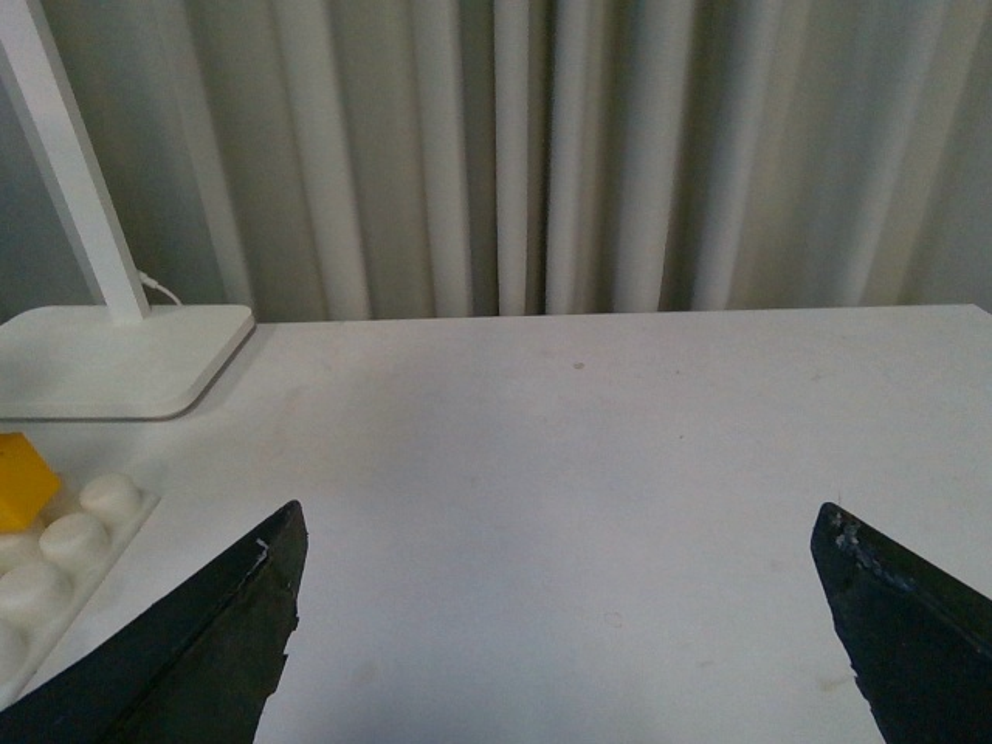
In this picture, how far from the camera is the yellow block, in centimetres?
29.6
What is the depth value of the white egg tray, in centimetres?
28.9
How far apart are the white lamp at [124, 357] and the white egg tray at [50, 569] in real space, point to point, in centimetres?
22.4
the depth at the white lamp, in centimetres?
47.1
